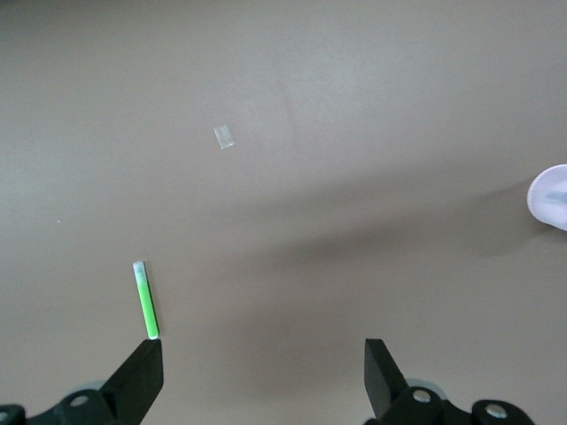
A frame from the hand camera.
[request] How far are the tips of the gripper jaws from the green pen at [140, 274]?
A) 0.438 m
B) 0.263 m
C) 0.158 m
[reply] A
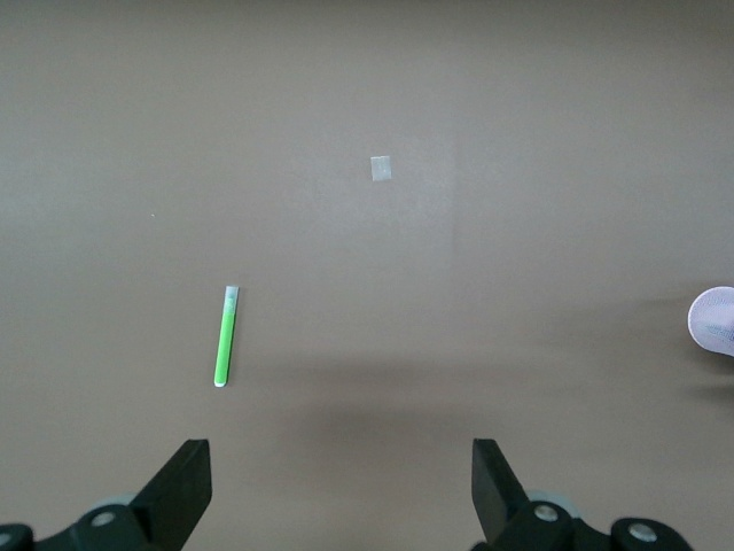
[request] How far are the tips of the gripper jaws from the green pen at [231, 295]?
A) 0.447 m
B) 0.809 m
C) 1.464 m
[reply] A
